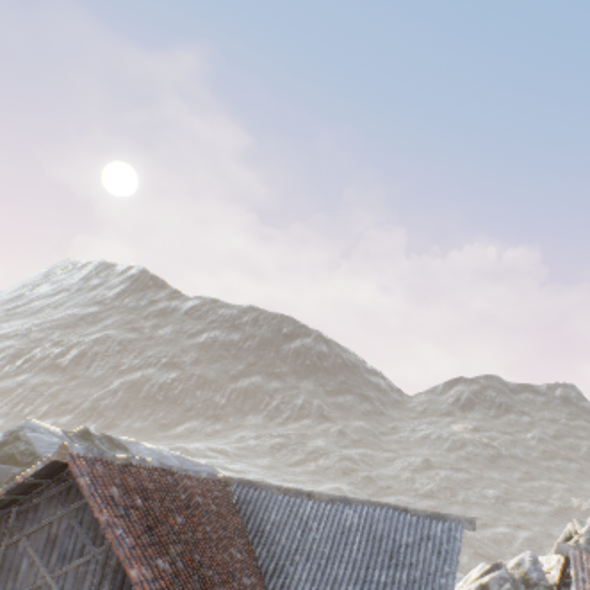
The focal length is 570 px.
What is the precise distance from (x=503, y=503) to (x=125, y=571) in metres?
72.0

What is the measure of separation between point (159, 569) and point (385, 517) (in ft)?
25.2

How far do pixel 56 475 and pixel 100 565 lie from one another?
6.29 feet

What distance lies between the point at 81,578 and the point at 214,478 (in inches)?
259

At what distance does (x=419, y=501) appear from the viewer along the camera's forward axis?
6920 cm

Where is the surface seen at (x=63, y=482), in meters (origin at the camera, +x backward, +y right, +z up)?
(-11.08, -4.25, -3.65)

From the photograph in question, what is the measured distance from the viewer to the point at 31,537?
35.5 ft

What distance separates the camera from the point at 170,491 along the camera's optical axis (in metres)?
13.1

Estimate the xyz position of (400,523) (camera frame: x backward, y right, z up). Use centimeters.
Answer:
(-1548, 307, -674)

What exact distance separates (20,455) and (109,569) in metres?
22.2

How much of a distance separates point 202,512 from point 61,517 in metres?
3.86

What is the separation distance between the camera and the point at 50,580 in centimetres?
1038

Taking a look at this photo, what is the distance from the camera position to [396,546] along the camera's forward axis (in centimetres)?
1479

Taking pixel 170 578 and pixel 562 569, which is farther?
pixel 562 569

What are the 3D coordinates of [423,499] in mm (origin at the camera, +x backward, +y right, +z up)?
(-69921, 16910, -27400)

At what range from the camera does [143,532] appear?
10660 mm

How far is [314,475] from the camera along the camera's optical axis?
73.2 metres

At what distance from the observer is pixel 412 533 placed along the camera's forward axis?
594 inches

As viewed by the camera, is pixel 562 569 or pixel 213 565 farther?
pixel 562 569

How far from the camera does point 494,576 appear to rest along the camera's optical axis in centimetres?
2200

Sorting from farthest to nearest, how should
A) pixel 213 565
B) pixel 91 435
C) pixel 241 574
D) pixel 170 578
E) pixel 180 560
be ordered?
pixel 91 435 → pixel 241 574 → pixel 213 565 → pixel 180 560 → pixel 170 578

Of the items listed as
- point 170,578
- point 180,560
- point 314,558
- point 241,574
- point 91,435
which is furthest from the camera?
point 91,435

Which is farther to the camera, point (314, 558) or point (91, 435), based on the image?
point (91, 435)
